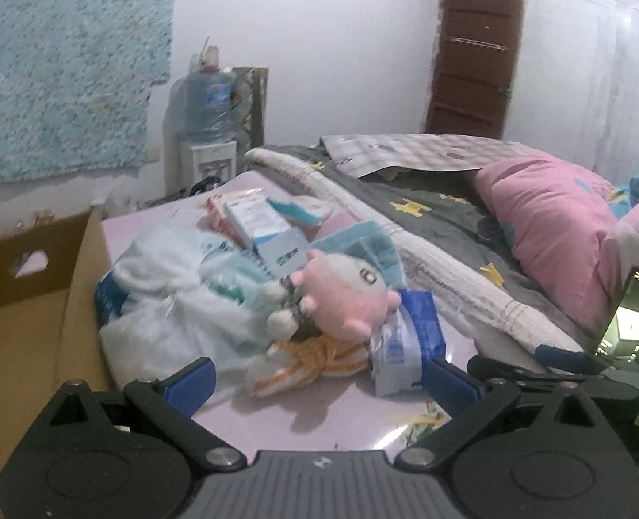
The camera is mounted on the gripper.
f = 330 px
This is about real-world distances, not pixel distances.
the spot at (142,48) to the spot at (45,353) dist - 1730 mm.
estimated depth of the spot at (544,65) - 1787 mm.
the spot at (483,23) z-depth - 1990 mm.
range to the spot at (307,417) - 291 mm.
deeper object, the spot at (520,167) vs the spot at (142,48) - The spot at (142,48).
